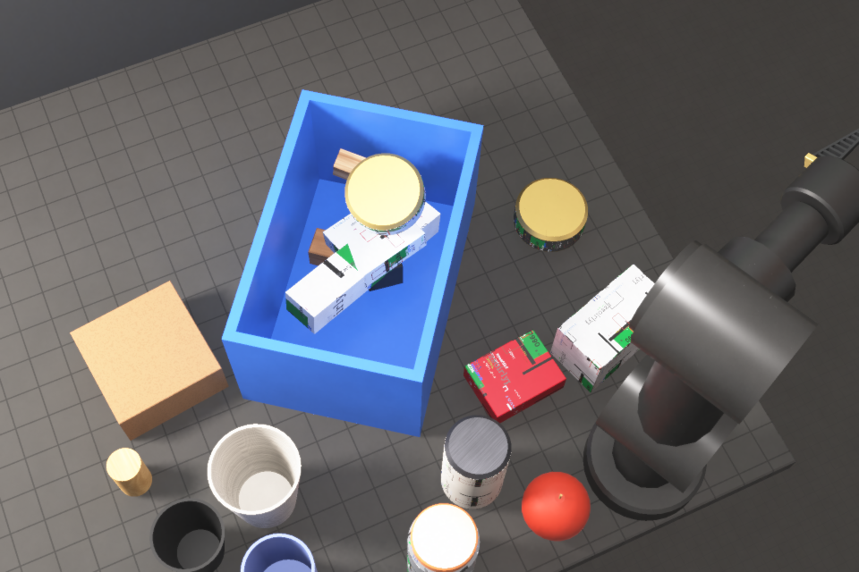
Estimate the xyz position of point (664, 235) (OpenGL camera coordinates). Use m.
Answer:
(0.426, 0.092, -2.122)

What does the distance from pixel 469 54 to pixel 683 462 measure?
64.3 cm

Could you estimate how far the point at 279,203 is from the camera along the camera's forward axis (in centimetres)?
121.8

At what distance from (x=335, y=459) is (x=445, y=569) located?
229 mm

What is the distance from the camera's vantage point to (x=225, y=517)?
1234 millimetres

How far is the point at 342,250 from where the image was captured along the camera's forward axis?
1278mm

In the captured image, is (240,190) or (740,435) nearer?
(740,435)

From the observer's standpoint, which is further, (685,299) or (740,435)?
(740,435)

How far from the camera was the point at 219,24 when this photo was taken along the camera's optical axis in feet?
4.865

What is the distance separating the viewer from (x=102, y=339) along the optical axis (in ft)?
4.121

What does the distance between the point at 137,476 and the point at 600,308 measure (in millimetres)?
519

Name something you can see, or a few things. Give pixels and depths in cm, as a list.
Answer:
- cup (256, 475): 125.0 cm
- box (601, 330): 125.6 cm

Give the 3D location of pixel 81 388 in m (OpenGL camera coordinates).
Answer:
(-0.384, -0.113, -1.292)

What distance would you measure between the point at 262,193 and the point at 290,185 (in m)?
0.159

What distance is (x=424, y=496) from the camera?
1248 millimetres

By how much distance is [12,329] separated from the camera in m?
1.321

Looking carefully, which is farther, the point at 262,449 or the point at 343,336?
the point at 343,336

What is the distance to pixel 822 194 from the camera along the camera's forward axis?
3.406 feet
